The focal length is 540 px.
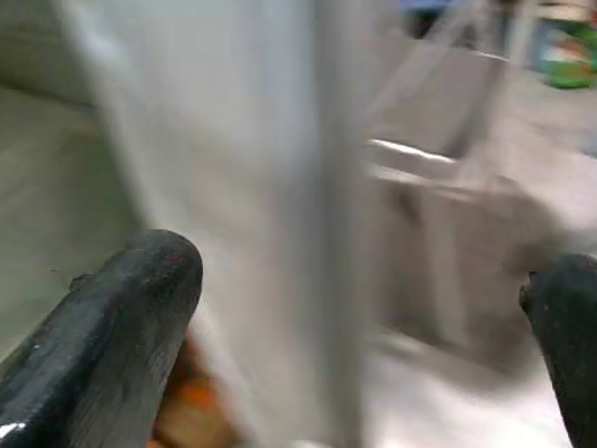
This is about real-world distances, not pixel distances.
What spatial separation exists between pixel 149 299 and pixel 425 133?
28.82 inches

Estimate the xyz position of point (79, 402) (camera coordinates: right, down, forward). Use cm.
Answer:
(-2.5, 2.0, 6.0)

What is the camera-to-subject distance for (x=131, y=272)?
80 mm

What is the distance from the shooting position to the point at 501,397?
866mm

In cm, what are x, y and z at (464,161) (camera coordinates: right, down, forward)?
(24.1, -9.1, 77.3)

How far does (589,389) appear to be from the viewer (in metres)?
0.079

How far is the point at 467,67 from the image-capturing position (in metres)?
0.920

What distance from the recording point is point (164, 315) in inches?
3.31

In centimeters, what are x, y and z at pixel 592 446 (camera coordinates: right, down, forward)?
(4.5, 3.4, 7.8)

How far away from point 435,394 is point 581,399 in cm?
85.7

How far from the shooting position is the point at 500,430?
829 millimetres

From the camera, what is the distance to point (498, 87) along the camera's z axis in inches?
34.82

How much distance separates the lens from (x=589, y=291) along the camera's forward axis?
3.17 inches

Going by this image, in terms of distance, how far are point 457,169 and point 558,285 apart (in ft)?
2.346

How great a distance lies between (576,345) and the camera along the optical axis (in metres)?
0.082

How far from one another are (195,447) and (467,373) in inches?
18.43

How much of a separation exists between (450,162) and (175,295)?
72.7 centimetres
